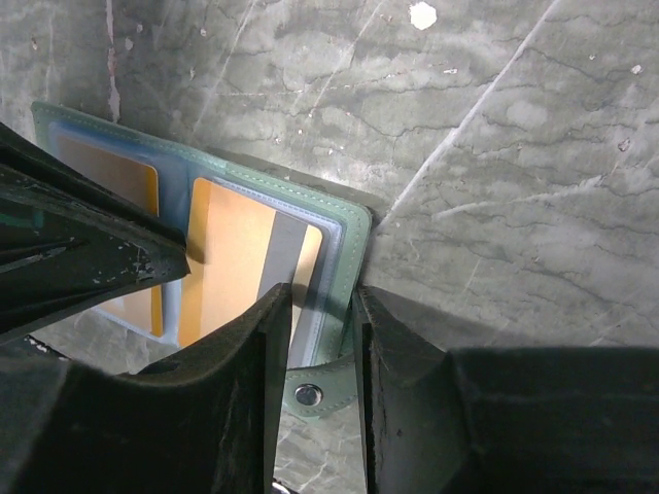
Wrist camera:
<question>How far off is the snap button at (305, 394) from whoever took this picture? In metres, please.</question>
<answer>0.175</answer>
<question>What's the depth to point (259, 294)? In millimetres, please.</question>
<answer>159</answer>
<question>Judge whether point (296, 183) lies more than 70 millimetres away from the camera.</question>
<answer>yes</answer>
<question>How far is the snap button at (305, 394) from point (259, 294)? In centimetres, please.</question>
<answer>5.1</answer>
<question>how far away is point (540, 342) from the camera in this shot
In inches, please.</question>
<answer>5.2</answer>
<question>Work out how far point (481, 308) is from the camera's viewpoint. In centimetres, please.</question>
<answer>13.6</answer>
